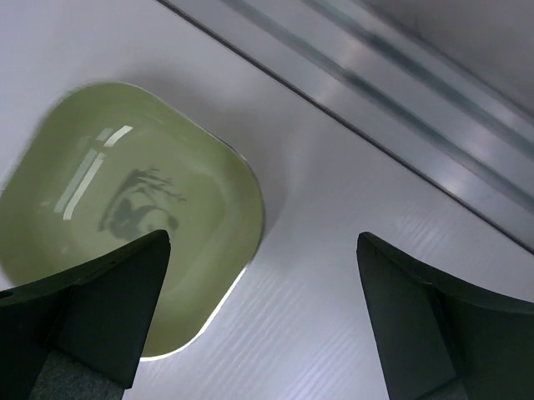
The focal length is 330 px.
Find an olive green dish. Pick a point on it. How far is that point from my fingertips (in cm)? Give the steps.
Where the fingertips would meet: pixel (261, 239), depth: about 14.9 cm
Olive green dish: pixel (115, 168), depth: about 21.4 cm
Forward = object depth - fingertip depth = 21.4 - 14.9 = 6.5 cm
Right of the fingertips: about -9.8 cm
Down from the fingertips: about -3.8 cm
Total distance = sqrt(forward^2 + right^2 + down^2) = sqrt(6.5^2 + (-9.8)^2 + (-3.8)^2) = 12.4 cm
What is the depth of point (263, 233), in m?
0.22
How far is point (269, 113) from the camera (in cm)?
21.1
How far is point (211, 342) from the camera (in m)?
0.22
